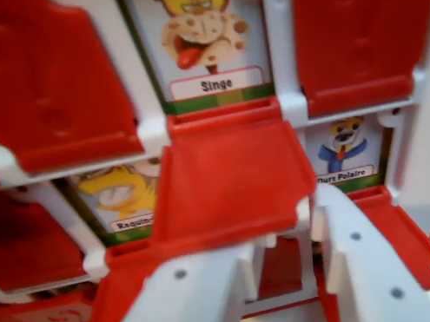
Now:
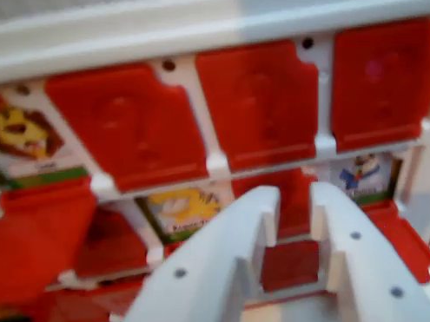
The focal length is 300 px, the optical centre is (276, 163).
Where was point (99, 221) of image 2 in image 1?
[10, 216]
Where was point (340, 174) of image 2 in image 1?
[318, 151]
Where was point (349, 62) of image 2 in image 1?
out of view
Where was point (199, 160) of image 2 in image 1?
[127, 126]
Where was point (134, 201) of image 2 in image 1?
[53, 189]
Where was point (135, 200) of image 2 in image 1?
[55, 186]
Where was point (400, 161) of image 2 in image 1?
[391, 131]
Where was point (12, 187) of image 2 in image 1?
out of view
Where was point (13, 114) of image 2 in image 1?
out of view
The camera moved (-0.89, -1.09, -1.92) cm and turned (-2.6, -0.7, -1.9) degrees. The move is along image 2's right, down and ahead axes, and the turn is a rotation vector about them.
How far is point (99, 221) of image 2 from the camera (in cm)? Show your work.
Match in image 1: (10, 216)
Lens distortion: small
With the camera's turn undone = (10, 216) rotated by (2.6, 0.7, 1.9) degrees = (17, 193)
Shift in x = 17 - 99 = -82 px
Pixels from centre = 17 - 276 = -259 px
Depth = (focal length * move right - pixels from centre * move ahead) / shift = (300 * (-0.89) - (-259) * (-1.92)) / (-82) = (-267 - 497.28) / (-82) = -764.28 / (-82) = 9.3 cm
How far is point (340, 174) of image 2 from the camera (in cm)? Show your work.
Match in image 1: (318, 151)
Lens distortion: small
With the camera's turn undone = (318, 151) rotated by (2.6, 0.7, 1.9) degrees = (322, 139)
Shift in y = 139 - 174 = -35 px
Pixels from centre = 139 - 163 = -24 px
Depth = (focal length * move down - pixels from centre * move ahead) / shift = (300 * (-1.09) - (-24) * (-1.92)) / (-35) = (-327 - 46.08) / (-35) = -373.08 / (-35) = 10.7 cm
